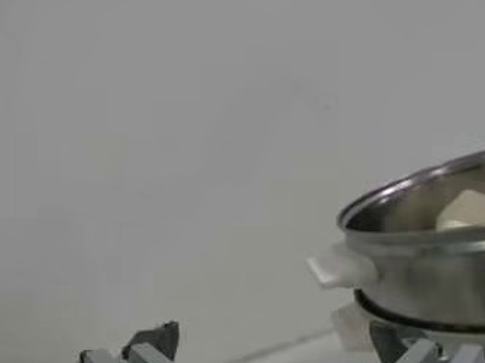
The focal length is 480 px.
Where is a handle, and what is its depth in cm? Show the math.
Location: (343, 268)
Opposite edges: (318, 281), (365, 257)
Apparent span = sqrt((365 - 318)**2 + (281 - 257)**2) = 53 px
Physical span ~ 4.3 cm
Depth = focal length * physical span / apparent span = 480 * 4.3 / 53 = 38.9 cm
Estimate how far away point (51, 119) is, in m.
0.66
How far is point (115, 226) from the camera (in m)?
0.69
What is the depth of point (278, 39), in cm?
66.8
